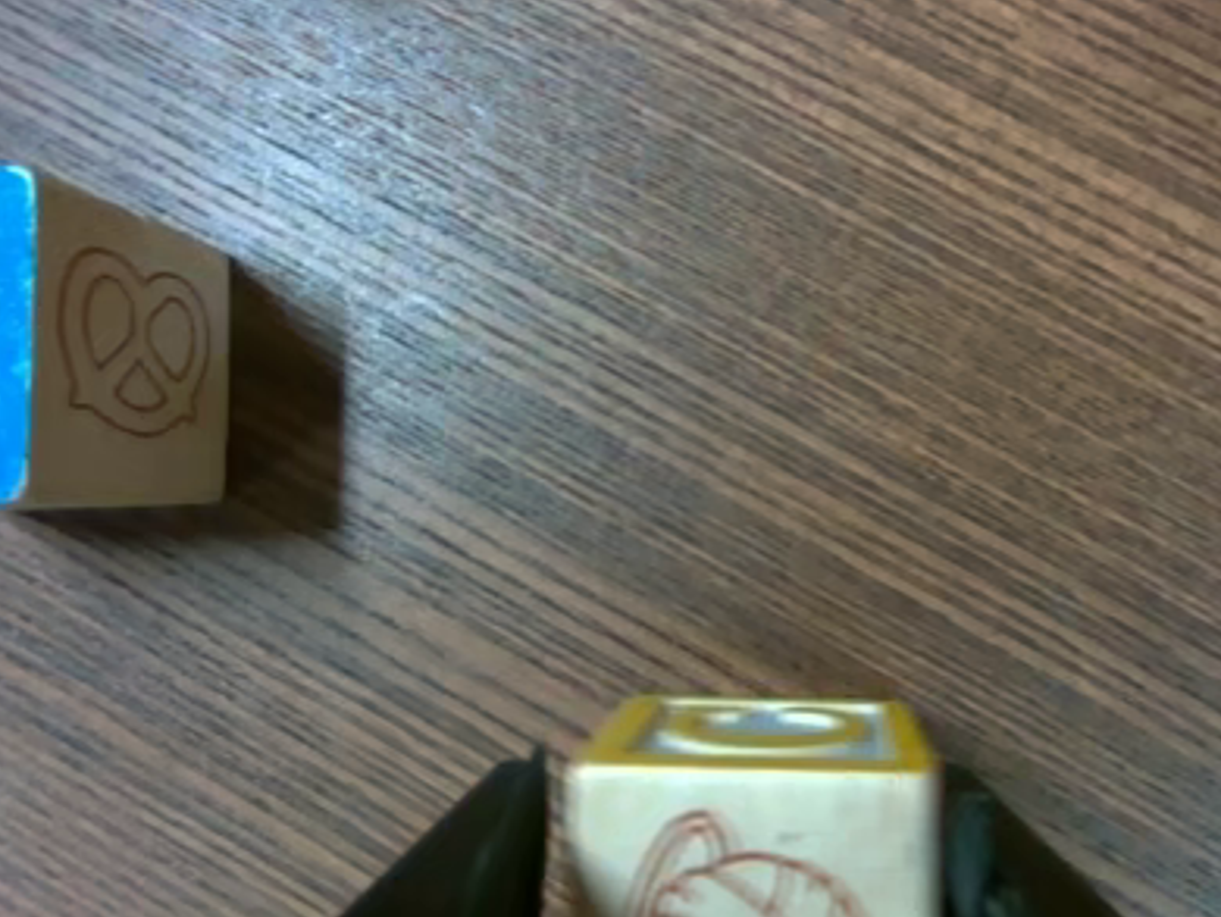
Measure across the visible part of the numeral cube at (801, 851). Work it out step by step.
Real size: about 2.8 cm
Endpoints: (571, 851), (937, 851)
Apparent size = 937 - 571 = 366 px
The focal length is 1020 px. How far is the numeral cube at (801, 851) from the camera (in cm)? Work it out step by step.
Distance = focal length * real size / apparent size = 1020 * 2.8 / 366 = 7.8 cm
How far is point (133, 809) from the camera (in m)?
0.115
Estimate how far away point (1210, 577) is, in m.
0.108
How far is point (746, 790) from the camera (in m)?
0.077
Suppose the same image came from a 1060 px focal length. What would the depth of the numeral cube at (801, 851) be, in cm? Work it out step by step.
Distance = focal length * real size / apparent size = 1060 * 2.8 / 366 = 8.1 cm
